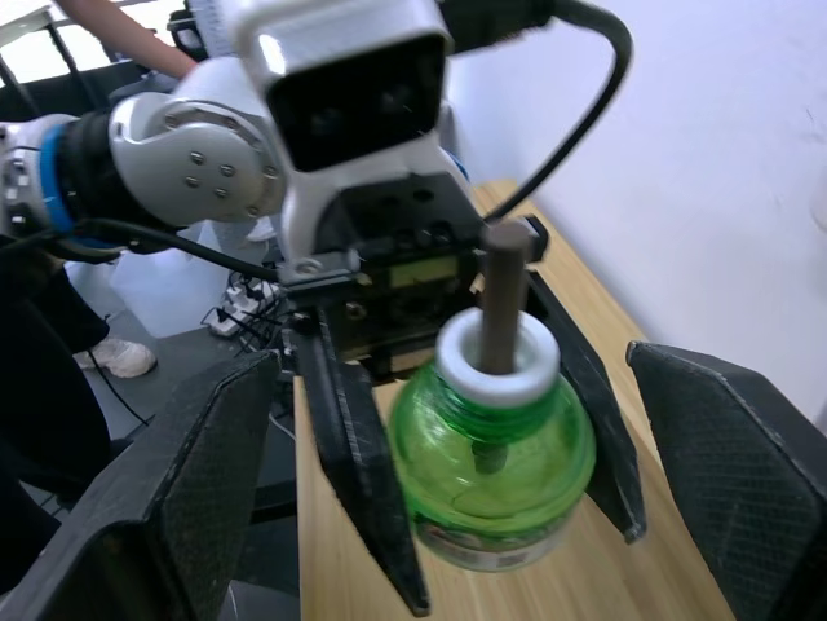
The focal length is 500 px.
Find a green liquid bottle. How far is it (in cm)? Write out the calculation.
Position in the image: (492, 449)
Edges: (455, 317), (527, 563)
Size in the image = √((527 - 455)² + (563 - 317)²) = 256 px
Actual size ≈ 5.6 cm
Depth = focal length · actual size / size in the image = 500 · 5.6 / 256 = 10.9 cm
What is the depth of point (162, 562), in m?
0.061
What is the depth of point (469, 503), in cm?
10.1
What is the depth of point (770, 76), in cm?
30.5
